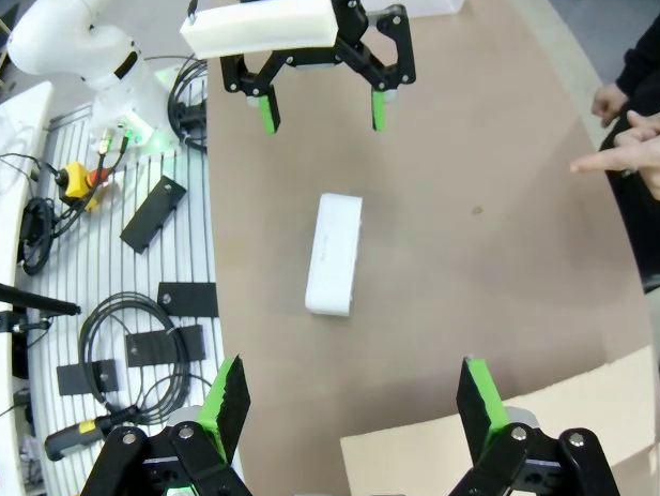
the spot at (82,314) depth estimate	25.5 in
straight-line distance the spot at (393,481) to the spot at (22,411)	31.2 in
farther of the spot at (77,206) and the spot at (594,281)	The spot at (77,206)
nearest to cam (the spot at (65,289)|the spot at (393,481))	The spot at (393,481)
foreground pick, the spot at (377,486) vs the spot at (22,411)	The spot at (377,486)
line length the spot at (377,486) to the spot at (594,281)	15.5 in
